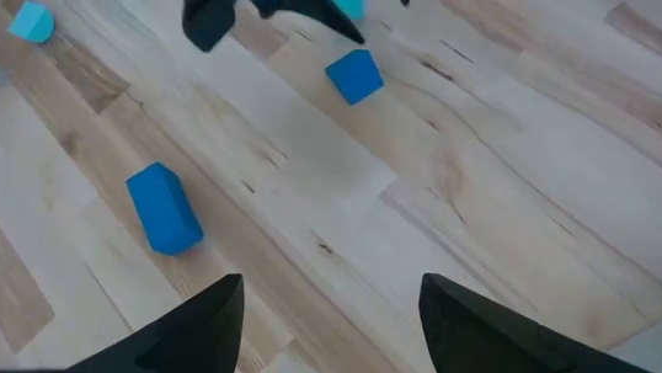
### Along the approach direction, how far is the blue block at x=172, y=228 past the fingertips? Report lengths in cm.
17 centimetres

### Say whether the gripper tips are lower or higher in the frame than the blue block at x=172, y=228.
lower

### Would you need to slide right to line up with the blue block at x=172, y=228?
no

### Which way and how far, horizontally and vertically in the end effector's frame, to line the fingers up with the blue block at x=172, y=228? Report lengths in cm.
left 10 centimetres; down 4 centimetres

